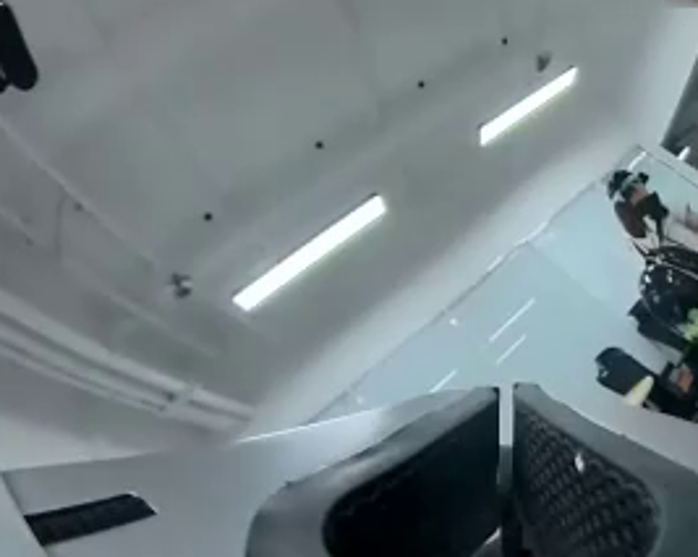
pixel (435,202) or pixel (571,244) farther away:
Pixel (435,202).
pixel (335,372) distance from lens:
359 cm.
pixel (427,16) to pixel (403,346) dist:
274 cm.
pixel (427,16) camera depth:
262 cm.
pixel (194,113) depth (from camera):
250 cm.
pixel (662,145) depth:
325 cm.
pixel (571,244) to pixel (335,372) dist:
240 cm.
